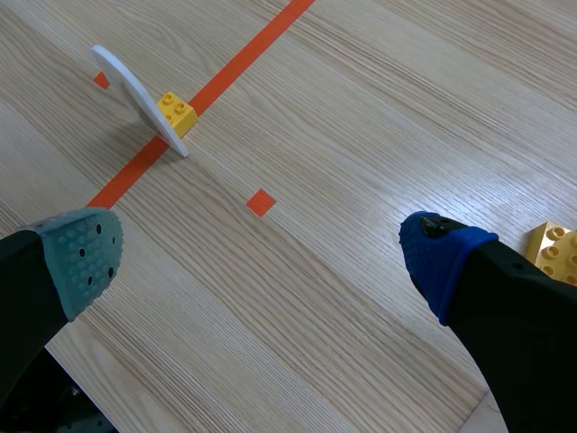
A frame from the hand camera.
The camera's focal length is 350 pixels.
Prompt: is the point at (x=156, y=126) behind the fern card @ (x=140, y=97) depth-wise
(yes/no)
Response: Yes

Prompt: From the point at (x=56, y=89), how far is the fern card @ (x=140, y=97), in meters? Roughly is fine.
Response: My estimate is 0.17 meters.

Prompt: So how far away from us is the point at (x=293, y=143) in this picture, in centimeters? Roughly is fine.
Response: It's about 33 centimeters away.

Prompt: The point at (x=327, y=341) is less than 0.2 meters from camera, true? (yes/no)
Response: No

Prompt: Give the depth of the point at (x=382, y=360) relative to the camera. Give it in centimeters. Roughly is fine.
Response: Roughly 27 centimeters.

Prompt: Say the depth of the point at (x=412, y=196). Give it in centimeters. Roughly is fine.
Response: About 31 centimeters.

